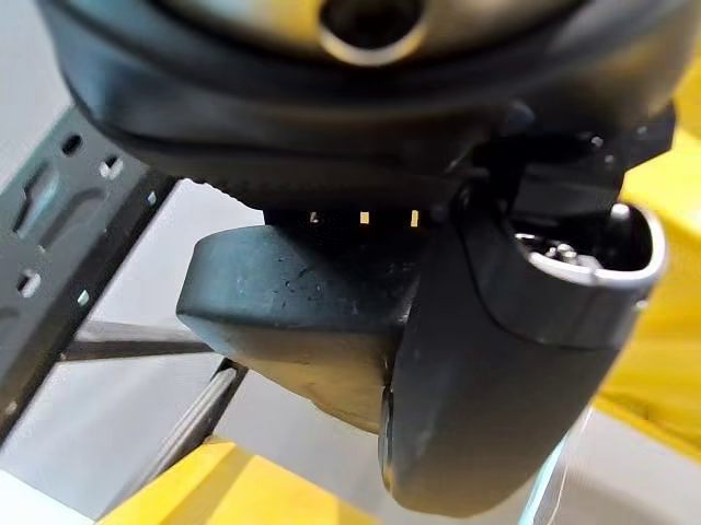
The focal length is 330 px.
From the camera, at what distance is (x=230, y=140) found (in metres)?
0.057

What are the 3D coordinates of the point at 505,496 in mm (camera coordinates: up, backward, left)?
(-56, -87, -37)

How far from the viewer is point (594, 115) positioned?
0.167ft

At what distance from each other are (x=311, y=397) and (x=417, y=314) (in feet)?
0.267

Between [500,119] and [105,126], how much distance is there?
6.7 centimetres

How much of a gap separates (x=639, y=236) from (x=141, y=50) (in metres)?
0.084

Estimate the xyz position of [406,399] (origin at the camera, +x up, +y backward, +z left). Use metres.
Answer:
(-0.029, -0.082, -0.010)

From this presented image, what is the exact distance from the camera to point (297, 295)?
0.289ft

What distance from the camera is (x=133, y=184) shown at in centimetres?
17.7

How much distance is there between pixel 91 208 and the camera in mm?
169

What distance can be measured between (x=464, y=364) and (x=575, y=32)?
0.183ft

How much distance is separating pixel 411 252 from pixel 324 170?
0.031m

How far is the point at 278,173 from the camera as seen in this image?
0.207 ft

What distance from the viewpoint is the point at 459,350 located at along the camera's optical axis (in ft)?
0.221

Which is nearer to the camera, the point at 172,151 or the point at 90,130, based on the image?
the point at 172,151

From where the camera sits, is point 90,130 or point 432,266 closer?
point 432,266

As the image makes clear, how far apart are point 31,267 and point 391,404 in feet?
0.600

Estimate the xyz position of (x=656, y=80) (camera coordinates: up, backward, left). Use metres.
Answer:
(0.029, -0.048, -0.043)

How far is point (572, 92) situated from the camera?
4.8 centimetres

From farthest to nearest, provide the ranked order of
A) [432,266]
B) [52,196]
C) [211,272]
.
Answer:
[52,196], [211,272], [432,266]

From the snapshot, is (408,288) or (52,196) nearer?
(408,288)

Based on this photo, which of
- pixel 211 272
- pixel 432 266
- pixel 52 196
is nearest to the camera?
pixel 432 266

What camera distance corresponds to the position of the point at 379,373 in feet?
0.313
